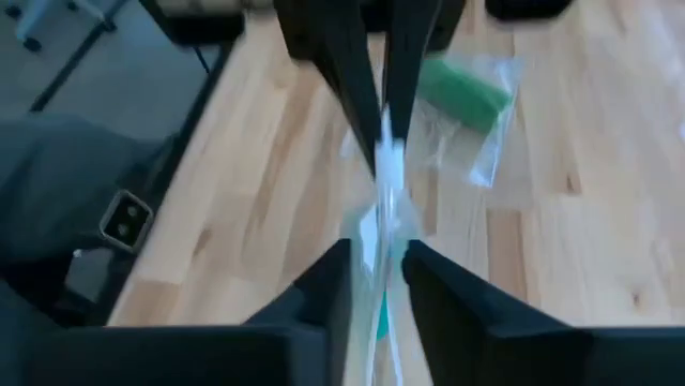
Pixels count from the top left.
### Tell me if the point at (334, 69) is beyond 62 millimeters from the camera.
yes

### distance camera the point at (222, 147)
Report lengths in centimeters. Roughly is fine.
38 centimeters

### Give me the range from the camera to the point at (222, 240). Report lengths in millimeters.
324 millimeters

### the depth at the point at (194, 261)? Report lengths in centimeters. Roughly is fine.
32 centimeters

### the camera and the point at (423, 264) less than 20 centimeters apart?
yes

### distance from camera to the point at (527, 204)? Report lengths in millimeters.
314 millimeters

